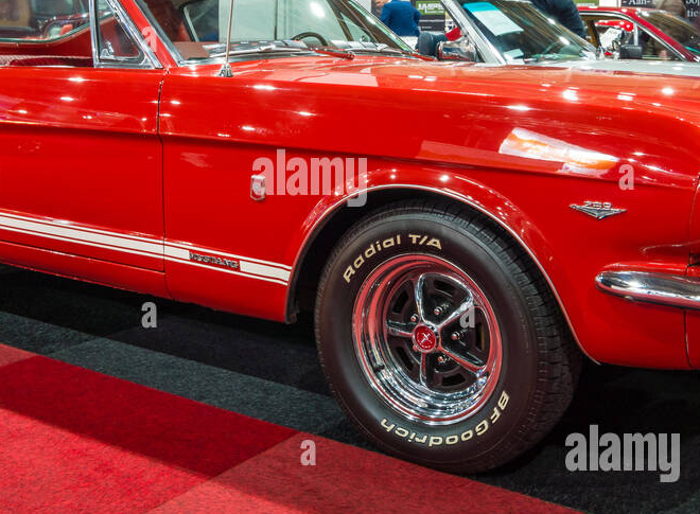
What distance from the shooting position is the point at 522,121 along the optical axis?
7.39 ft

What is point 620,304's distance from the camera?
217 centimetres

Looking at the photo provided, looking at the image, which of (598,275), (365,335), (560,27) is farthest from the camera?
(560,27)

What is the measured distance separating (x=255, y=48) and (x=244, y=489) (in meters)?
1.42

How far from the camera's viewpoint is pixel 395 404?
103 inches

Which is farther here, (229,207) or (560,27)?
(560,27)

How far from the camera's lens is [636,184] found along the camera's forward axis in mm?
2103

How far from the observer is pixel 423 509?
2.36 m

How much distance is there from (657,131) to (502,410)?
776 mm

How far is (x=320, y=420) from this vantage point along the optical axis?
2.91 metres

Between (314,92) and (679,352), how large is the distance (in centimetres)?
114

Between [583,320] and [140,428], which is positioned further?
[140,428]

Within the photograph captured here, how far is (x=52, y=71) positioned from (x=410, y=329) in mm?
1504

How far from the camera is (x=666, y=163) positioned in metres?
2.08

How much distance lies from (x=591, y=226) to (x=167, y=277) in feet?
4.44

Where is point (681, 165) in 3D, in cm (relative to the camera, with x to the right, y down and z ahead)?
(72, -20, 207)

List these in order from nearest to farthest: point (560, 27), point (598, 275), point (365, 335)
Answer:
point (598, 275)
point (365, 335)
point (560, 27)

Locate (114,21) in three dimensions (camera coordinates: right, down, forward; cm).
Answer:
(-77, -77, 301)

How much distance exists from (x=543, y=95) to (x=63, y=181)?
164 centimetres

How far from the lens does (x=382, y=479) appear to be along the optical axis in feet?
8.25

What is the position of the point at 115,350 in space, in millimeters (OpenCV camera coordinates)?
(-885, 350, 3521)

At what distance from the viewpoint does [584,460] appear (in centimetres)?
266
